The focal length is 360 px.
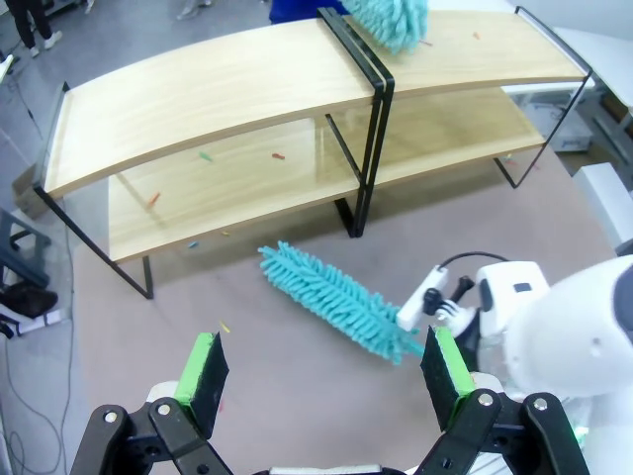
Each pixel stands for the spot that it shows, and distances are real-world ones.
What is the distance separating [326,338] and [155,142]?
0.414m

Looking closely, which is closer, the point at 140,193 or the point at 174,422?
the point at 174,422

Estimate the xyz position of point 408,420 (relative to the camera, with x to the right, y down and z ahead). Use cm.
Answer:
(15.4, 29.5, 53.5)

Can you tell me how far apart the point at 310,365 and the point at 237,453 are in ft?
0.642

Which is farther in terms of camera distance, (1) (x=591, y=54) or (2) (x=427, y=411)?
(1) (x=591, y=54)

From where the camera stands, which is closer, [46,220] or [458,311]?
[458,311]

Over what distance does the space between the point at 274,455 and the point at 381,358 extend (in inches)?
9.56

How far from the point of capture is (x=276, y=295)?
2.073 ft

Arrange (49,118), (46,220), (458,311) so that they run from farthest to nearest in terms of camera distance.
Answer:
(46,220) → (49,118) → (458,311)

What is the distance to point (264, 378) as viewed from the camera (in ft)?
1.864

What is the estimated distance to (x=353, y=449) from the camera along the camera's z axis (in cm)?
51.5

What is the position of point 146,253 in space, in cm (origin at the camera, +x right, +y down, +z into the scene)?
(-25.5, 1.7, 49.9)

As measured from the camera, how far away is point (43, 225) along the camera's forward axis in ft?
5.279

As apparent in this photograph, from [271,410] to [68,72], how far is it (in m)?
2.992

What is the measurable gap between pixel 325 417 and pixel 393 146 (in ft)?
1.511

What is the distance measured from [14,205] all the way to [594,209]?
312.5 cm

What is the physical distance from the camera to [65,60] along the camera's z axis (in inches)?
88.71

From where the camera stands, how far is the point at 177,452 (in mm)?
76

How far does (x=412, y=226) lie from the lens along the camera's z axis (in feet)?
2.274

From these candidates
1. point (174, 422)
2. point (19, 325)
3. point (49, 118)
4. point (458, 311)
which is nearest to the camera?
point (174, 422)

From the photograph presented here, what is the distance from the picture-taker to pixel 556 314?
7.75 inches

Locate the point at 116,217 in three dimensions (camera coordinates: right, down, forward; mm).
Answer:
(-323, -41, 518)

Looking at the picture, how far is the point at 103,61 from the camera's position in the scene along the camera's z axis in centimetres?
217.0
